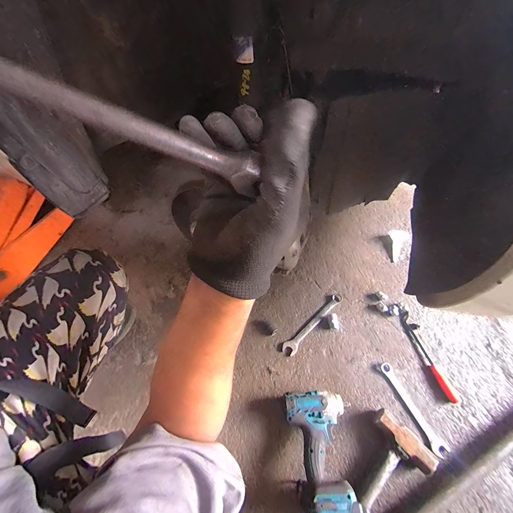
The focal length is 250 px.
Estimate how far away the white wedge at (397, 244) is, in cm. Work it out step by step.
Edge pixels: (391, 230), (396, 263)
Real size across the line of sight: about 11.0 cm
Size in pixels = sqrt((396 - 391)^2 + (263 - 230)^2) = 33 px
Distance from the camera = focal length * real size / size in pixels = 250 * 11.0 / 33 = 83.3 cm
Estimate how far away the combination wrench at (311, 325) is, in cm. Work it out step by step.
Edge pixels: (283, 353), (341, 296)
Real size across the line of sight: about 22.8 cm
Size in pixels = sqrt((341 - 283)^2 + (353 - 296)^2) = 81 px
Distance from the camera = focal length * real size / size in pixels = 250 * 22.8 / 81 = 70.4 cm
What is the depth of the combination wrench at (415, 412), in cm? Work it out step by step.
Edge pixels: (379, 364), (445, 455)
Real size across the line of sight: about 27.0 cm
Size in pixels = sqrt((445 - 379)^2 + (455 - 364)^2) = 112 px
Distance from the camera = focal length * real size / size in pixels = 250 * 27.0 / 112 = 60.3 cm
